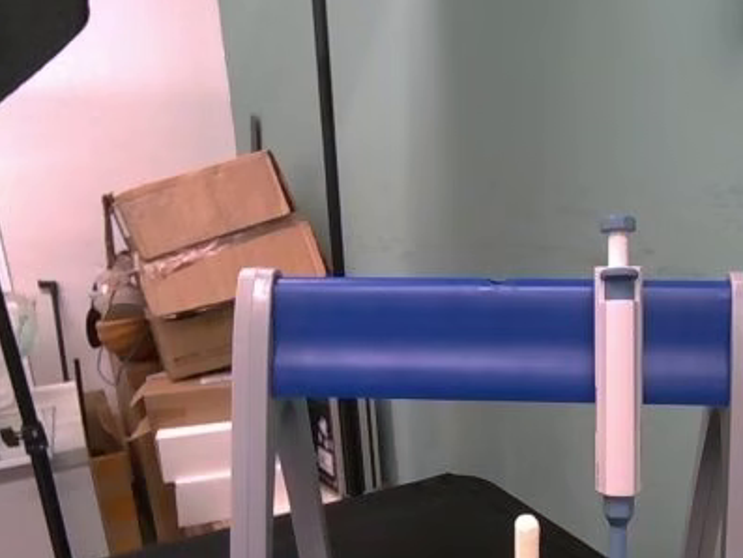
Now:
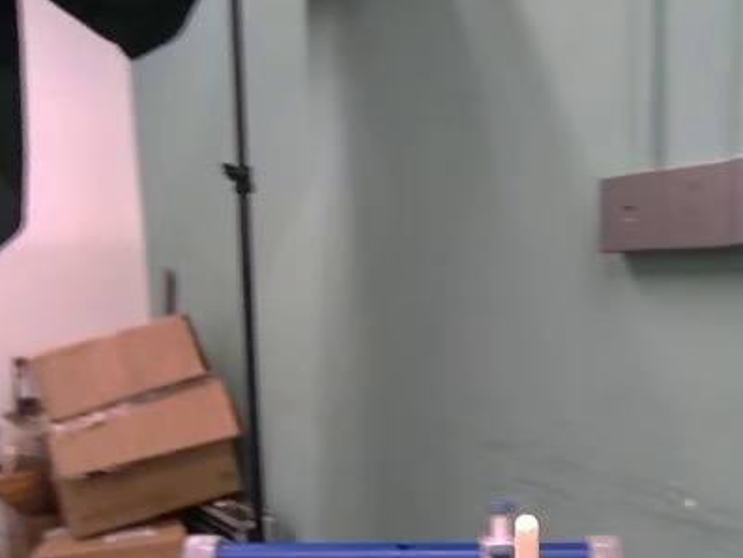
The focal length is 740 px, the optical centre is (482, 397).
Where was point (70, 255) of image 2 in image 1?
[157, 103]
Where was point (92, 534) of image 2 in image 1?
[188, 376]
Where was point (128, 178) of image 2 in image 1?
[209, 18]
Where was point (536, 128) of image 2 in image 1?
out of view
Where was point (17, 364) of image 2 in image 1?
[106, 202]
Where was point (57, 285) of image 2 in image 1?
[146, 135]
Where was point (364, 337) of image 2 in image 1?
[454, 157]
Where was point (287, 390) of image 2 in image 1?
[375, 227]
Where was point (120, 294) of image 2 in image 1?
[209, 145]
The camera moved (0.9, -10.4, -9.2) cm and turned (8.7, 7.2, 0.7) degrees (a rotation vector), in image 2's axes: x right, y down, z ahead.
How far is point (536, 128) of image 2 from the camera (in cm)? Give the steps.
Same point in image 1: out of view, so can't triangulate
Depth: about 98.5 cm
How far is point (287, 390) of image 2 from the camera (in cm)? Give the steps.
Same point in image 1: (375, 227)
Lens distortion: small
With the camera's turn undone = (375, 227) rotated by (-8.7, -7.2, -0.7) degrees = (280, 341)
Disparity in y = 341 - 390 = -49 px
Pixels from centre = 341 - 397 = -56 px
Depth = (focal length * move down - pixels from centre * move ahead) / disparity = (740 * (-10.4) - (-56) * (-9.2)) / (-49) = (-7696 - 515.2) / (-49) = -8211.2 / (-49) = 167.6 cm
